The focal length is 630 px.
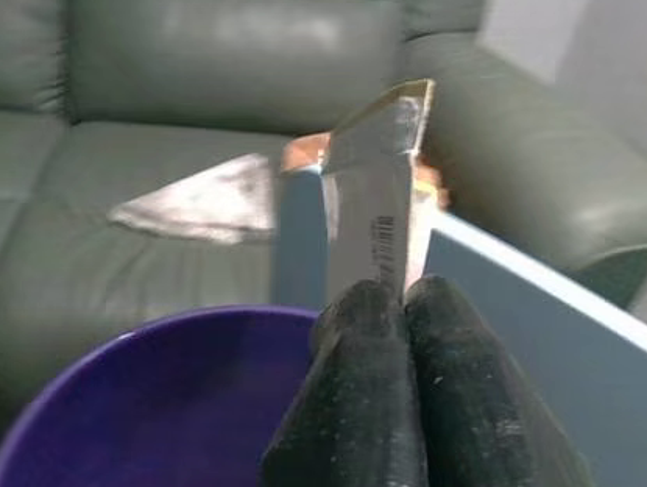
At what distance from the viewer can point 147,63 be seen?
3.171 feet

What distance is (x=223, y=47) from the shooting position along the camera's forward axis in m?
0.981

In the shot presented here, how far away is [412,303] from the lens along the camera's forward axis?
0.091 meters

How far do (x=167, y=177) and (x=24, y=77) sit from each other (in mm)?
301

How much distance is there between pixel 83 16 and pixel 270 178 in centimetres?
38.5

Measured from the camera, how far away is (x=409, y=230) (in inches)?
4.30

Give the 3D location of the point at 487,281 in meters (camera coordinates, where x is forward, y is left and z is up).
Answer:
(0.442, -0.116, -0.027)

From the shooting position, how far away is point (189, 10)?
97.6 centimetres

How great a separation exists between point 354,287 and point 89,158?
858 mm

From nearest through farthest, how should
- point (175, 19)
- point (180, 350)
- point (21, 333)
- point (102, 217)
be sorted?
point (180, 350) → point (21, 333) → point (102, 217) → point (175, 19)

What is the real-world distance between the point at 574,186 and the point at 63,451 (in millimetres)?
672

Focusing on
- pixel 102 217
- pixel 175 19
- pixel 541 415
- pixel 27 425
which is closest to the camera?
pixel 541 415

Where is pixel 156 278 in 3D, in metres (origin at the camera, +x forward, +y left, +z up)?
(0.690, 0.179, -0.038)

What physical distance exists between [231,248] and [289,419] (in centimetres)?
71.7

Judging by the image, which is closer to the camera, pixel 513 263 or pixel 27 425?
pixel 27 425

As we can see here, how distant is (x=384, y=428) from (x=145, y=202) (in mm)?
784

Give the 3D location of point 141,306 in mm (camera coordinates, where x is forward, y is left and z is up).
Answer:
(656, 187, -65)

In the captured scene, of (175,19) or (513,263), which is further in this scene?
(175,19)

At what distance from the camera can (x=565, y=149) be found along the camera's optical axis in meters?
0.843

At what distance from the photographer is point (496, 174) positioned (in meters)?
0.852

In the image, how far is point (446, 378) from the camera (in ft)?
0.217

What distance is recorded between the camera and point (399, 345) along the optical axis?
0.237 ft

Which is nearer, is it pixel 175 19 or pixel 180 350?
pixel 180 350
